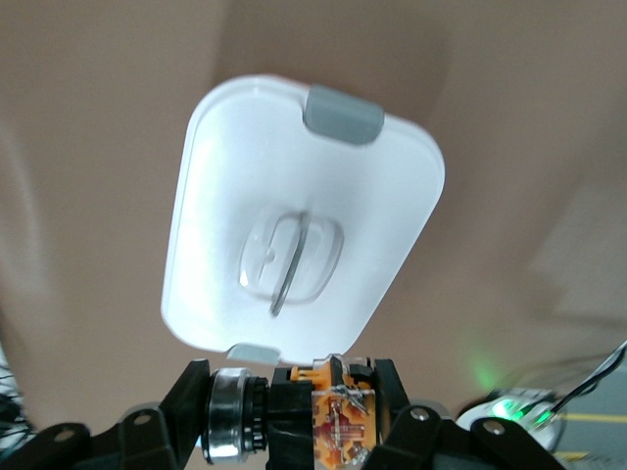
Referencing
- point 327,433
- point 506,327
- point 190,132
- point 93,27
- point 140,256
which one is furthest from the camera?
point 506,327

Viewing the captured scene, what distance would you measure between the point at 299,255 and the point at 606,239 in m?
0.543

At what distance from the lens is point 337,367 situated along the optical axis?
15.7 centimetres

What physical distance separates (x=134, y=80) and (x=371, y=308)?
0.376 meters

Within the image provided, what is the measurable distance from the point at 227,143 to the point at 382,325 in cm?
48.9

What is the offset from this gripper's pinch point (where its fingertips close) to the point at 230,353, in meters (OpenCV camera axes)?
(-0.094, 0.086, 0.304)

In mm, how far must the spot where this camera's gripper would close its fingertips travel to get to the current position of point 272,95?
216

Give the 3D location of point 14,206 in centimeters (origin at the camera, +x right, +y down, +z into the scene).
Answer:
(-40.1, -4.0, 49.9)

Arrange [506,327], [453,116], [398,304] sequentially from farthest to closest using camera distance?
[506,327] > [398,304] > [453,116]

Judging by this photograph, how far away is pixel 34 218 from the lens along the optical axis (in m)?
0.513

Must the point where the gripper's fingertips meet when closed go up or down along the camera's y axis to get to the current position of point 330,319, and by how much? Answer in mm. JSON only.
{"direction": "down", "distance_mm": 39}

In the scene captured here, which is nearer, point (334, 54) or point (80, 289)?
point (334, 54)

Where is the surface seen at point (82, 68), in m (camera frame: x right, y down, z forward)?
(-0.256, -0.186, 0.413)

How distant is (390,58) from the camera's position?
16.97 inches

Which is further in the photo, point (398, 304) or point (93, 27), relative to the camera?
point (398, 304)

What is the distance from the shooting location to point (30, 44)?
1.302ft

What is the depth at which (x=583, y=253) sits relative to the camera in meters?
0.627

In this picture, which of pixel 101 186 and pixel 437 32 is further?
pixel 101 186

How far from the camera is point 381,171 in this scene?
33.9 cm

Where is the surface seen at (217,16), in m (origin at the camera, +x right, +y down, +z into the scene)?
(-0.104, -0.232, 0.395)

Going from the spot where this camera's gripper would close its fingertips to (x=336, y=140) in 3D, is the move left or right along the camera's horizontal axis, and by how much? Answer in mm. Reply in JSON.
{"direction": "right", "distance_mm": 28}

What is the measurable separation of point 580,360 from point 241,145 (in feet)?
2.875

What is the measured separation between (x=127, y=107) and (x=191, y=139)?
7.37 inches

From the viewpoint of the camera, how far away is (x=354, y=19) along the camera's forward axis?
15.96 inches

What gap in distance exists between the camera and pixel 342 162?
0.330 meters

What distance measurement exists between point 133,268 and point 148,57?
0.310m

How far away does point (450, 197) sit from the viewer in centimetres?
54.6
